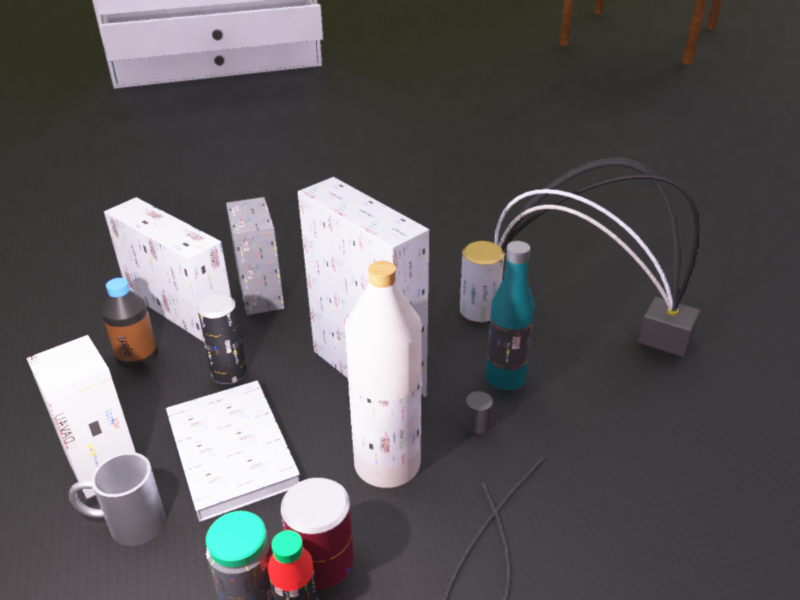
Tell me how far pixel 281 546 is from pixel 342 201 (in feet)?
1.460

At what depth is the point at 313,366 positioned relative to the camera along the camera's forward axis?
1151 mm

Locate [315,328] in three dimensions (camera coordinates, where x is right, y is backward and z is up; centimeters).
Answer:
(-12.9, -114.1, -4.3)

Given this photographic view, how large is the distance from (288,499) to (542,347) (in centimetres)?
52.6

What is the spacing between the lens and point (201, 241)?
3.729ft

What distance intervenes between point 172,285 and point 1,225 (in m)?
0.561

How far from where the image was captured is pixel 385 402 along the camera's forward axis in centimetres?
87.1

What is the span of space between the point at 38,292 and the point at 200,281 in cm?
37.7

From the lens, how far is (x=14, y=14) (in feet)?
8.816

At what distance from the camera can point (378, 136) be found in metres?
1.823

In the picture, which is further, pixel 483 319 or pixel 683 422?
pixel 483 319

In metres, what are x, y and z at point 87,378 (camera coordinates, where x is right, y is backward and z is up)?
(-0.362, -0.866, -0.091)

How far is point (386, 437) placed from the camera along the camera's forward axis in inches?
35.69

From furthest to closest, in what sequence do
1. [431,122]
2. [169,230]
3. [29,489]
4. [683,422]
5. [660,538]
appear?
[431,122]
[169,230]
[683,422]
[29,489]
[660,538]

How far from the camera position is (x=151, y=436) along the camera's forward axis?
40.84 inches

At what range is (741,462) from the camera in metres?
0.990
